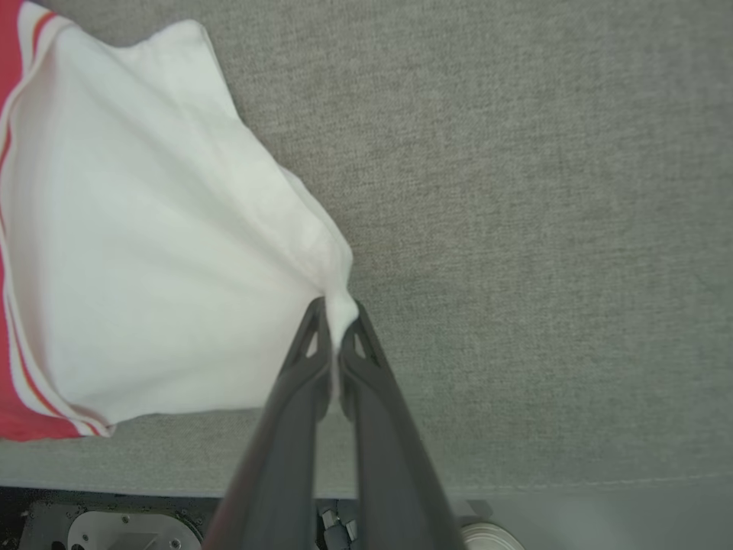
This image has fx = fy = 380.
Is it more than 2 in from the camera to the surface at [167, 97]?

Yes

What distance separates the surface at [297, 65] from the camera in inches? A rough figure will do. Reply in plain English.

The surface at [297, 65] has a depth from the camera of 5 in.

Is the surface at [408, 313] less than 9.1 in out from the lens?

Yes

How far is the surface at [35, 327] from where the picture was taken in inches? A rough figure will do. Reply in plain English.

Measured from the camera, the surface at [35, 327] is 5 in away.

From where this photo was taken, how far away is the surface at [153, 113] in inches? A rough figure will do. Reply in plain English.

The distance between the lens and the surface at [153, 113] is 5 in.

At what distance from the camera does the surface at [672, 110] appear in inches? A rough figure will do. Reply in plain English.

The distance between the camera and the surface at [672, 110] comes out to 5 in.

